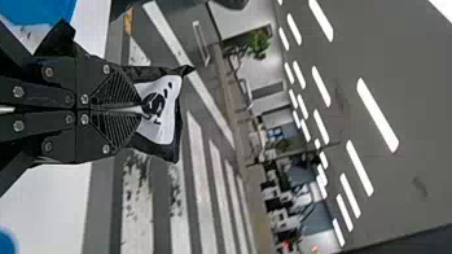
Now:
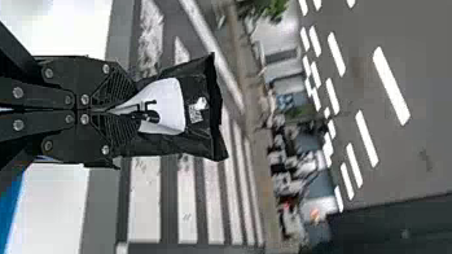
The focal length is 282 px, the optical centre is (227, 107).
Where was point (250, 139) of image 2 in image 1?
[243, 175]
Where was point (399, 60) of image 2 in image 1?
[381, 89]
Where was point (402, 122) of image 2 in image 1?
[392, 149]
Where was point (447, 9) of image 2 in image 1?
[419, 41]
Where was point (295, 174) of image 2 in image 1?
[291, 209]
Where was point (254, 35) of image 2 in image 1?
[240, 72]
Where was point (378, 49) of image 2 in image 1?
[360, 80]
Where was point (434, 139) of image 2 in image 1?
[425, 165]
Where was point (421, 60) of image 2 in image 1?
[402, 88]
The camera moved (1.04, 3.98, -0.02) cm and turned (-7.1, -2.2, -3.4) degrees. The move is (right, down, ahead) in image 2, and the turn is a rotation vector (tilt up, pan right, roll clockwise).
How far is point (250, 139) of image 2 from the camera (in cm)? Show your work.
Match in image 1: (243, 175)
Lens distortion: small
With the camera's turn undone = (243, 175) rotated by (7.1, 2.2, 3.4) degrees = (250, 140)
Parallax in y = 140 − 139 = 1 px, too small to triangulate
Depth ≈ 689.4 cm
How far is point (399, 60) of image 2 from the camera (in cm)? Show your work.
Match in image 1: (381, 89)
Lens distortion: small
With the camera's turn undone = (381, 89) rotated by (7.1, 2.2, 3.4) degrees = (400, 63)
Parallax in y = 63 − 60 = 3 px, too small to triangulate
Depth ≈ 363.0 cm
